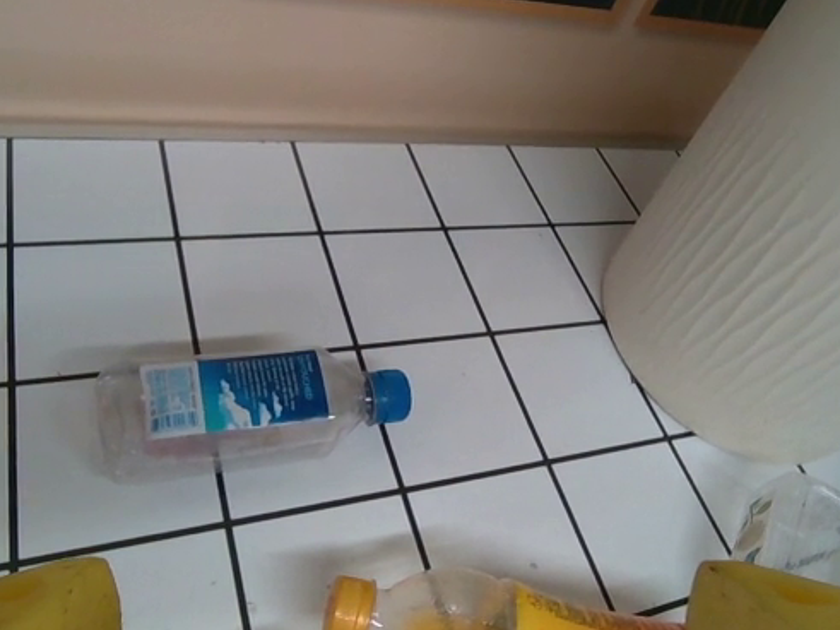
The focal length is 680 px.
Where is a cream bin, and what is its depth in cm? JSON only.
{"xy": [808, 240], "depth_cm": 34.6}
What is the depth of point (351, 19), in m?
0.509
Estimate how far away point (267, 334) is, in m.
0.426
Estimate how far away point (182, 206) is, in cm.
46.8
